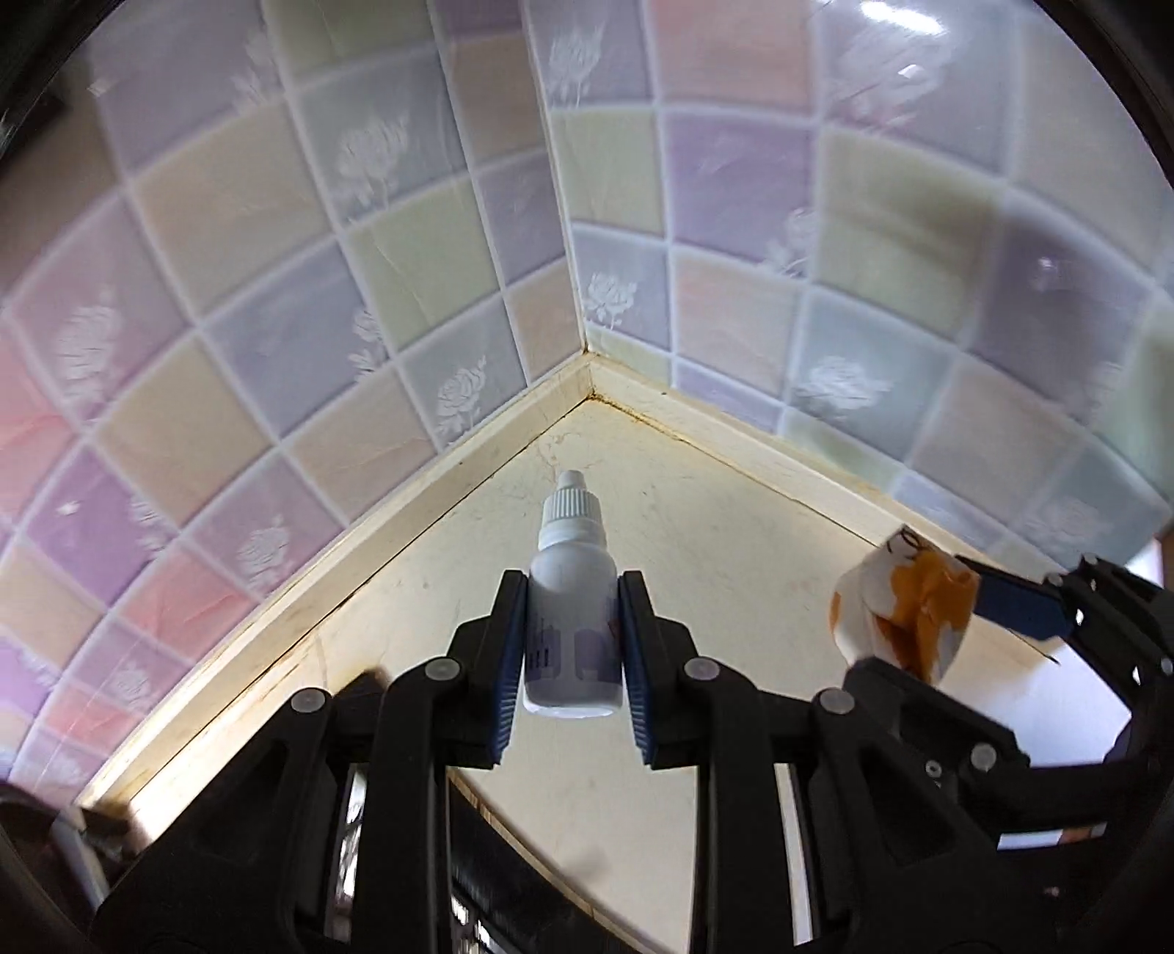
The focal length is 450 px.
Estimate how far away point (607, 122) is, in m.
0.22
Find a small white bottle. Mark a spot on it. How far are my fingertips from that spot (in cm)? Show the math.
Where the fingertips would meet: at (574, 583), depth ~ 13.1 cm
Small white bottle: at (572, 624), depth ~ 10.7 cm
Forward = object depth - fingertip depth = 10.7 - 13.1 = -2.4 cm
Right of the fingertips ~ 0.0 cm
Down from the fingertips ~ 0.5 cm
Total distance = sqrt(forward**2 + right**2 + down**2) = sqrt((-2.4)**2 + 0.0**2 + 0.5**2) = 2.5 cm
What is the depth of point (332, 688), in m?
0.27
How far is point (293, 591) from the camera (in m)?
0.27
